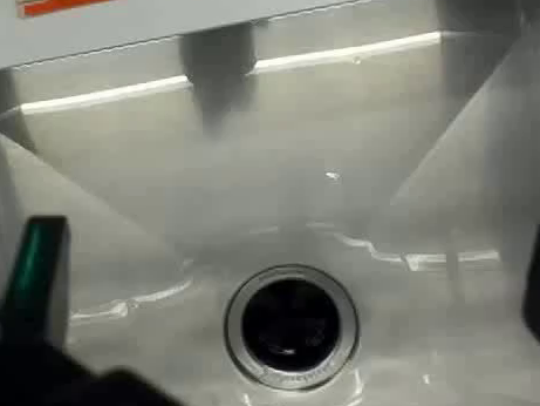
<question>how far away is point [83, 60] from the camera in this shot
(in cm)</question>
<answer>It's 72.0 centimeters away.</answer>
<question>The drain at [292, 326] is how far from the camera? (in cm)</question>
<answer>About 78.8 centimeters.</answer>
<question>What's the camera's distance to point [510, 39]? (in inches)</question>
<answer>Roughly 28.7 inches from the viewpoint.</answer>
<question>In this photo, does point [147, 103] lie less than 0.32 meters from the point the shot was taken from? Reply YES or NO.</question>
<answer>NO</answer>
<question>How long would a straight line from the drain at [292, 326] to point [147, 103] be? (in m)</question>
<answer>It comes to 0.238 meters.</answer>
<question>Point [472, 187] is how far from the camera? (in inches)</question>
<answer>Maybe 29.9 inches.</answer>
